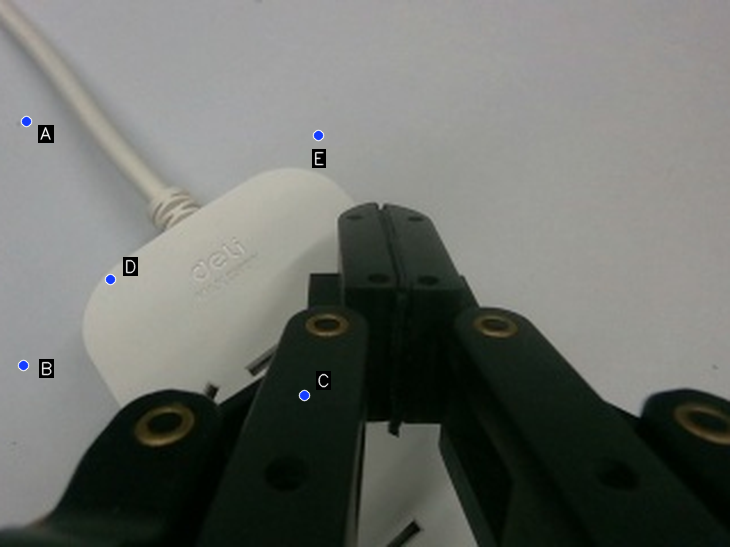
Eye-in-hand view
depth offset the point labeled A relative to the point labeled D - 5.9 centimeters
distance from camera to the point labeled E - 16.9 centimeters
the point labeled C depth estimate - 6.3 centimeters
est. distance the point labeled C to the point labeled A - 17.1 centimeters
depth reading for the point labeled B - 13.4 centimeters
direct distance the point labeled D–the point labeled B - 4.9 centimeters
